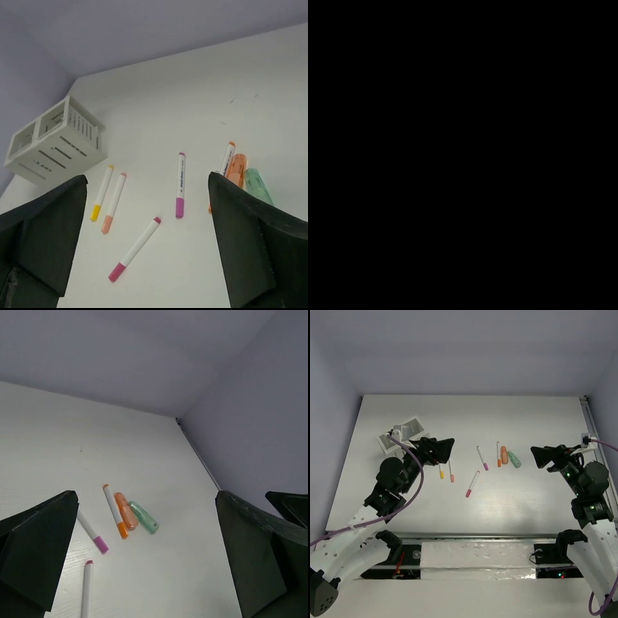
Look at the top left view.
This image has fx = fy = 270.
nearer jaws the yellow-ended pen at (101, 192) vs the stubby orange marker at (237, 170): The stubby orange marker
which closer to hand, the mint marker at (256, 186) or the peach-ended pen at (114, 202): The mint marker
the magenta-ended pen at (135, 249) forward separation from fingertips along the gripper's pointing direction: 7 centimetres
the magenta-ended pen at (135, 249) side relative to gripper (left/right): Left
